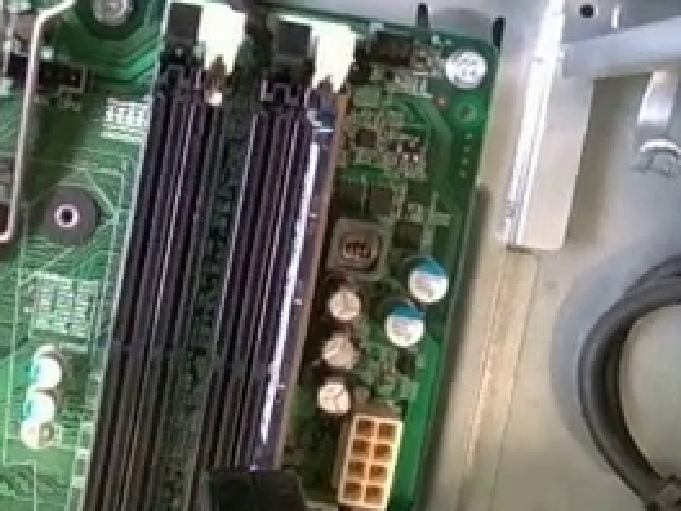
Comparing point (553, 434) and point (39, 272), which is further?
point (553, 434)

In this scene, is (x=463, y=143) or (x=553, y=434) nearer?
(x=463, y=143)

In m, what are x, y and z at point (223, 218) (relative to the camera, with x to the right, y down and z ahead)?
(-0.024, -0.008, 0.206)

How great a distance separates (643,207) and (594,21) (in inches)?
1.71

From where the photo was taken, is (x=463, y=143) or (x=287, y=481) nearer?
(x=287, y=481)

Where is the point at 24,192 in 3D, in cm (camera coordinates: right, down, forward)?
(-6.4, -1.3, 20.0)

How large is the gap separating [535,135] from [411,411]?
0.063m

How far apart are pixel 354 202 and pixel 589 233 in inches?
2.24

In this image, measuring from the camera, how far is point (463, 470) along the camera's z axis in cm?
23.4

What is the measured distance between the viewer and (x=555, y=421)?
0.238 meters

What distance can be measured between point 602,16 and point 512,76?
0.021 m

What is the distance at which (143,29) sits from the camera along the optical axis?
0.200 metres

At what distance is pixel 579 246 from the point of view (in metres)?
0.234

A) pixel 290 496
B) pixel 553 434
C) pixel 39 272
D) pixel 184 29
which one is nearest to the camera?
pixel 290 496

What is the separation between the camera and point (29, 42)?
0.186m

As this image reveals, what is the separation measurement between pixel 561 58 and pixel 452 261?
47mm

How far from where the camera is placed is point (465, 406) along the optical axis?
232 millimetres

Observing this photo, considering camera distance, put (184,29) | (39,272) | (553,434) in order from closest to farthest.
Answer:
(184,29)
(39,272)
(553,434)

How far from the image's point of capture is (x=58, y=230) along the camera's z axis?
20.2 centimetres

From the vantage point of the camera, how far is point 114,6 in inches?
7.76

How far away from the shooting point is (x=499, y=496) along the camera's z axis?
238mm

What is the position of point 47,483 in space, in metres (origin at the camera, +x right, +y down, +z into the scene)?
(-0.061, 0.048, 0.209)
